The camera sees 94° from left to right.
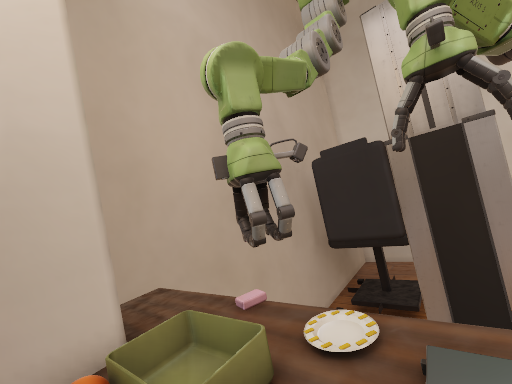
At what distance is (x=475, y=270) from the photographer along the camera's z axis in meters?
0.712

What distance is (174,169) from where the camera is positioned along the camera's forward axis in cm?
105.2

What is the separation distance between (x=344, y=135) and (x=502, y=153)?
2.182 meters

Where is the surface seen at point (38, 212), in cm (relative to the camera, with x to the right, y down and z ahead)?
(-24.6, 2.3, 27.1)

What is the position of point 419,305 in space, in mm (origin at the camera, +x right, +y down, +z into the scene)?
(1038, 721, 1519)

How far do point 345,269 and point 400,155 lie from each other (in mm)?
1724

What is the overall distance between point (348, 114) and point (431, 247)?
2.238m

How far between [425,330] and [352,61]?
2.982m

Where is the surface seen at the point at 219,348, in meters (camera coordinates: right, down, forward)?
(-0.040, 0.171, 0.261)

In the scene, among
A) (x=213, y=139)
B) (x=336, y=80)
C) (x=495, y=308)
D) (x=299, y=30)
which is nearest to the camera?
(x=495, y=308)

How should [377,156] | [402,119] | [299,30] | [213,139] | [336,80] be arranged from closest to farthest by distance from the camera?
1. [402,119]
2. [213,139]
3. [377,156]
4. [299,30]
5. [336,80]

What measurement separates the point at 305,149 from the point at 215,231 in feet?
2.903

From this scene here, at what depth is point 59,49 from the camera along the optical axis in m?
0.318

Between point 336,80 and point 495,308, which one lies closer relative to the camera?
point 495,308

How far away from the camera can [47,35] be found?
0.310 metres

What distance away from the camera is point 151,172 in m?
0.968

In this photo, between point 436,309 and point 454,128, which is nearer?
point 454,128

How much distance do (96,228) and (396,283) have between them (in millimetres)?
2119

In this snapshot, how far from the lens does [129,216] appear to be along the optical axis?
87.1 centimetres

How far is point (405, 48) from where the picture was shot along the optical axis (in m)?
0.770

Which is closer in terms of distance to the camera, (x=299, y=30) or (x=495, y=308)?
(x=495, y=308)

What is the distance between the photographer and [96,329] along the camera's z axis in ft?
0.954

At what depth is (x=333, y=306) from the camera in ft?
6.121
